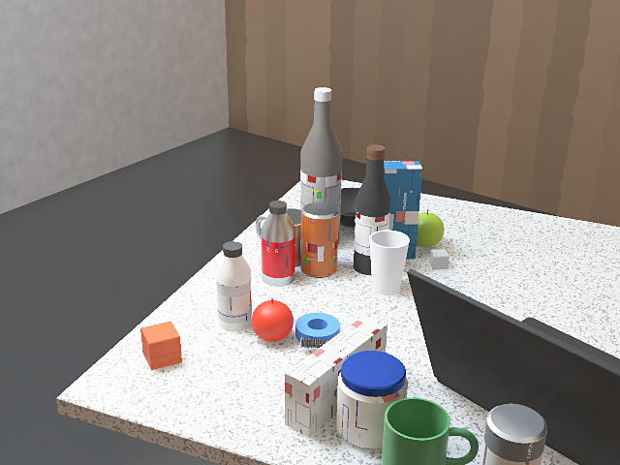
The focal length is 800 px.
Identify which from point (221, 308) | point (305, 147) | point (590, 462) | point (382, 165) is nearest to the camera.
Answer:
point (590, 462)

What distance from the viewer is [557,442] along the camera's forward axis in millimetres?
1003

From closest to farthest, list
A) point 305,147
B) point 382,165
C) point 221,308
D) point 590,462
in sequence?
point 590,462
point 221,308
point 382,165
point 305,147

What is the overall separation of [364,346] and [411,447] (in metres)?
0.195

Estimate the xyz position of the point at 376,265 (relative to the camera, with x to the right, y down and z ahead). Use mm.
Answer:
(112, 56, 1342)

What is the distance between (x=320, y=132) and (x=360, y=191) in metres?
0.137

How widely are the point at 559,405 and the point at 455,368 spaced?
170 mm

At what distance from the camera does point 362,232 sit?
1.394 m

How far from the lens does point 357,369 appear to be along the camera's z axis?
1008 millimetres

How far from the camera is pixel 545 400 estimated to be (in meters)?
0.959

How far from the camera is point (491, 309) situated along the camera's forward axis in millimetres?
928

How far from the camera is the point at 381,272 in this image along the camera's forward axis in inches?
52.85

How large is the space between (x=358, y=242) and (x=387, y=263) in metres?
0.096

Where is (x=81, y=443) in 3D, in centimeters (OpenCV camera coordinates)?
(-66.9, 61.8, 233.8)

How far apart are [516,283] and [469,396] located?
0.363m

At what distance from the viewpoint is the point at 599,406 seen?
88.2 centimetres

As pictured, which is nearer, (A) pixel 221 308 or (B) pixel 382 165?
(A) pixel 221 308

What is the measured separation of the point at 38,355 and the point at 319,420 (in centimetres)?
193.8

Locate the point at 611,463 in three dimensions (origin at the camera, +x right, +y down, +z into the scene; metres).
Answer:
(0.356, 0.272, 0.939)

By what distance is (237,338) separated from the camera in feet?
4.068

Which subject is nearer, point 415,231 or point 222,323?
point 222,323

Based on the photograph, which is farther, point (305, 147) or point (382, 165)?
point (305, 147)

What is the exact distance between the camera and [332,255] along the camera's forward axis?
1.401m
